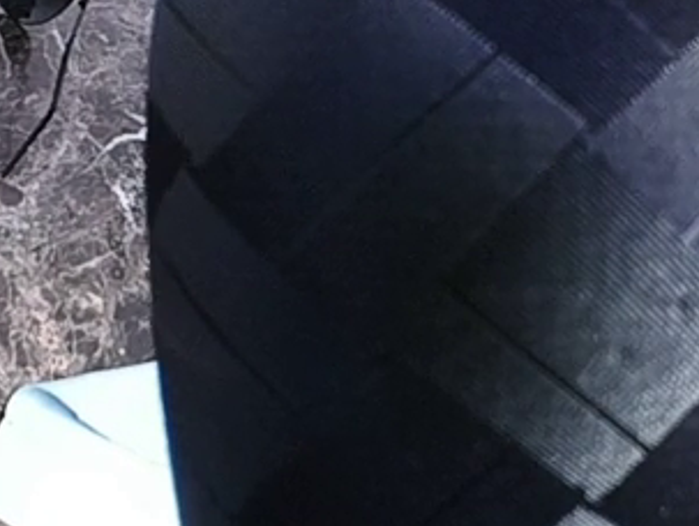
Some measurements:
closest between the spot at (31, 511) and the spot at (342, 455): The spot at (342, 455).
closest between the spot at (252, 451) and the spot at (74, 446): The spot at (252, 451).
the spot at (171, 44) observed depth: 63 mm.
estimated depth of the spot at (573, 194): 53 mm.
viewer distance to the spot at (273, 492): 62 mm.
